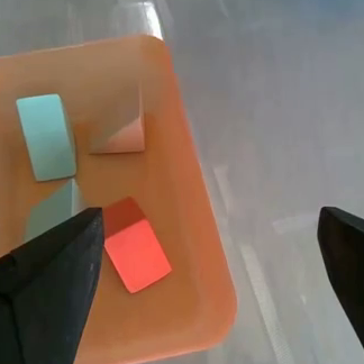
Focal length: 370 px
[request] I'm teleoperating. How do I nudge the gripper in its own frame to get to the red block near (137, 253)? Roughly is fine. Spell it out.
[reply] left: one inch / down: three inches / forward: three inches
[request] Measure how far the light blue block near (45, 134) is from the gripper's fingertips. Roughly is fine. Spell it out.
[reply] seven inches
